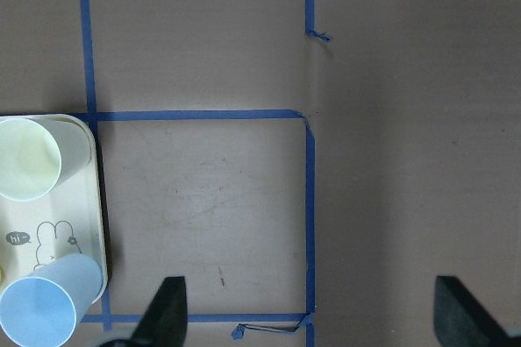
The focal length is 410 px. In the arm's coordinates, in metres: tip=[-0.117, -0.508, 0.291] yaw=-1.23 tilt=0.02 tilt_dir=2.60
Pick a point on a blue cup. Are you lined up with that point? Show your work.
Blue cup: at (49, 308)
Where the gripper would land: (297, 159)
Gap right in the image ≈ -0.271 m
Gap up in the image ≈ -0.157 m
Image right, in the arm's axes = (cos(yaw), sin(yaw)) = (cos(-1.23), sin(-1.23)) = (0.334, -0.942)
Image up, in the arm's axes = (-sin(yaw), cos(yaw)) = (0.942, 0.334)
Move = gap right * image right + gap up * image up = -0.271 * (0.334, -0.942) + (-0.157) * (0.942, 0.334) = (-0.238, 0.203) m
Target = tip + move = (-0.117, -0.508) + (-0.238, 0.203) = (-0.355, -0.305) m
Distance to move = sqrt((-0.238)^2 + 0.203^2) = 0.313 m
Lined up (within 0.02 m)? 0.313 >= 0.02, so no
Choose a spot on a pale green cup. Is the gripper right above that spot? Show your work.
Pale green cup: at (31, 159)
Where the gripper would land: (297, 159)
Gap right in the image ≈ -0.300 m
Gap up in the image ≈ 0.001 m
Image right, in the arm's axes = (cos(yaw), sin(yaw)) = (cos(-1.23), sin(-1.23)) = (0.334, -0.942)
Image up, in the arm's axes = (-sin(yaw), cos(yaw)) = (0.942, 0.334)
Move = gap right * image right + gap up * image up = -0.300 * (0.334, -0.942) + 0.001 * (0.942, 0.334) = (-0.099, 0.283) m
Target = tip + move = (-0.117, -0.508) + (-0.099, 0.283) = (-0.216, -0.225) m
Distance to move = sqrt((-0.099)^2 + 0.283^2) = 0.300 m
Lined up (within 0.02 m)? 0.300 >= 0.02, so no
